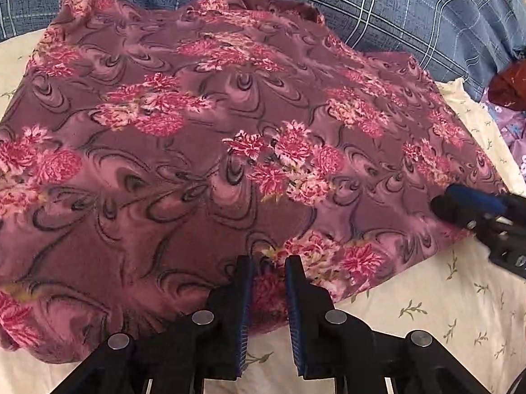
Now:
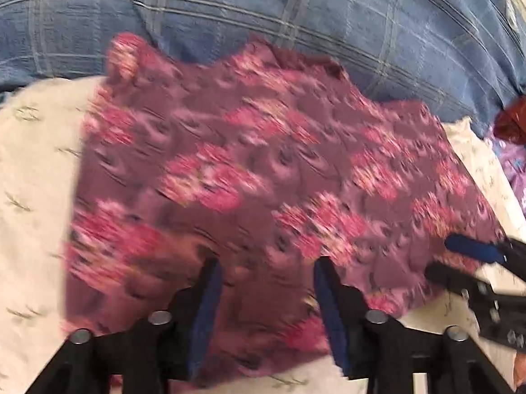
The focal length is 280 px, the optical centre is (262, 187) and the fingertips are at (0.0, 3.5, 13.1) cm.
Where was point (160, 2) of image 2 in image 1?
out of view
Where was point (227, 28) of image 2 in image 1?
out of view
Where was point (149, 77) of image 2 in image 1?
[104, 19]
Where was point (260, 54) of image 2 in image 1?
out of view
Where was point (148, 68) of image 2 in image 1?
[104, 11]
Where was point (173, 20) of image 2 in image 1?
out of view
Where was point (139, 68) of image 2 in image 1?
[94, 10]
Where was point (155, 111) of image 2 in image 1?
[105, 48]
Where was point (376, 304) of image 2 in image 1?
[356, 255]
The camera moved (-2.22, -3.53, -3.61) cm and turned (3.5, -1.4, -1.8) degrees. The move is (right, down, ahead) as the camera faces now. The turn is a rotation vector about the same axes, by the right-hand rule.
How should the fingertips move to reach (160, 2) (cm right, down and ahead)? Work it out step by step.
Same point in image 1: out of view, so can't triangulate
Estimated depth: about 22.8 cm
Right of the camera: about -10.6 cm
Down from the camera: about -19.2 cm
Offset = (right, down, depth) - fingertips = (-10.6, -19.2, 22.8) - (0.0, 3.5, 13.1) = (-10.6, -22.7, 9.7) cm
If I closed now, would that point be between the fingertips? no
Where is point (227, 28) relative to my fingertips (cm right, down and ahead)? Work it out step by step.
Same point in image 1: out of view, so can't triangulate
Estimated depth: about 26.1 cm
Right of the camera: about -3.8 cm
Down from the camera: about -16.9 cm
Offset = (right, down, depth) - fingertips = (-3.8, -16.9, 26.1) - (0.0, 3.5, 13.1) = (-3.8, -20.4, 13.0) cm
If I closed now, would that point be between the fingertips? no
